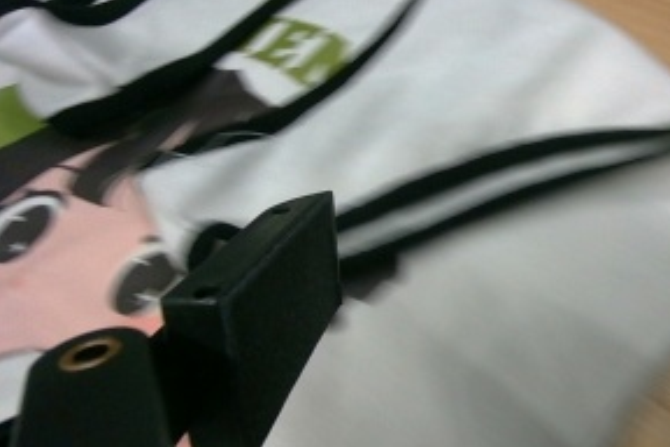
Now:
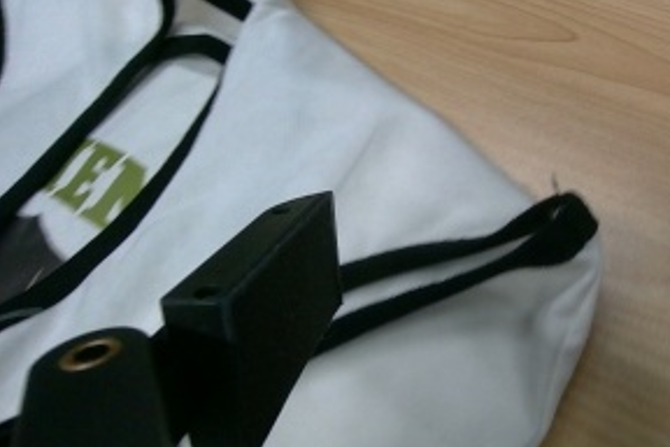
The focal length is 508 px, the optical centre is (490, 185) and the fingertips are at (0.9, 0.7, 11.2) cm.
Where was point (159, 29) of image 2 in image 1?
out of view
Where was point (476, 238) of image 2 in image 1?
out of view
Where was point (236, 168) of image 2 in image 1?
[441, 50]
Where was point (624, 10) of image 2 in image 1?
out of view
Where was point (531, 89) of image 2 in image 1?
out of view
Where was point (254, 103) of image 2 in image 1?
out of view
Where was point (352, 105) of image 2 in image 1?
[554, 13]
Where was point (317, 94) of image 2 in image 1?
out of view
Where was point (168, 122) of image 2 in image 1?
[362, 10]
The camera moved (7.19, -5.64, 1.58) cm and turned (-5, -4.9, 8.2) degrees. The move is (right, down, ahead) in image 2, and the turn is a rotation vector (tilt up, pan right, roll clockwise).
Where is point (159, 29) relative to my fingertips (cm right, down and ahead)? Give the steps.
Match in image 1: out of view, so can't triangulate
Depth by eye ≈ 19.6 cm
Right of the camera ≈ -12.9 cm
Down from the camera ≈ -6.1 cm
From the fingertips = (right, down, depth) - fingertips = (-12.9, -6.1, 19.6) - (0.9, 0.7, 11.2) = (-13.8, -6.8, 8.4) cm
If I closed now, would that point be between the fingertips? no
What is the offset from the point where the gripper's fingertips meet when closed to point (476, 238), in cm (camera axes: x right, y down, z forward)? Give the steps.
Match in image 1: out of view, so can't triangulate
Depth by eye ≈ 14.0 cm
Right of the camera = (x - centre x) * depth / focal length = (476 - 490) * 14.0 / 508 = -0.4 cm
Down from the camera = (y - centre y) * depth / focal length = (238 - 185) * 14.0 / 508 = 1.5 cm
From the fingertips = (right, down, depth) - fingertips = (-0.4, 1.5, 14.0) - (0.9, 0.7, 11.2) = (-1.3, 0.8, 2.8) cm
If I closed now, would that point be between the fingertips? no
